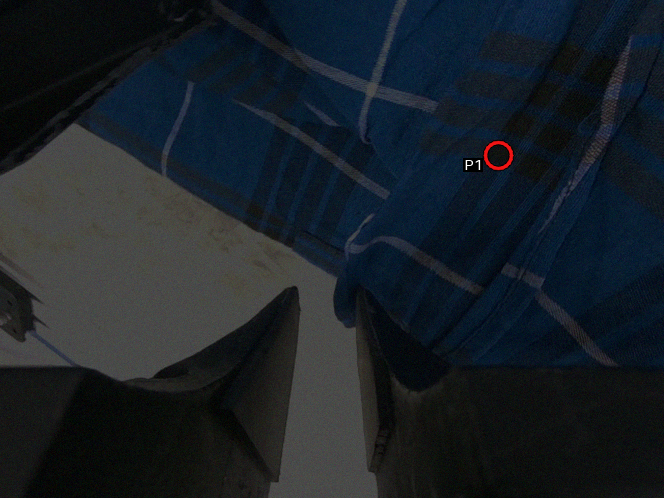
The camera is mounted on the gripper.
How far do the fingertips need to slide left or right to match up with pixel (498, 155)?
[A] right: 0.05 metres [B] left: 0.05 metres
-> [A] right: 0.05 metres
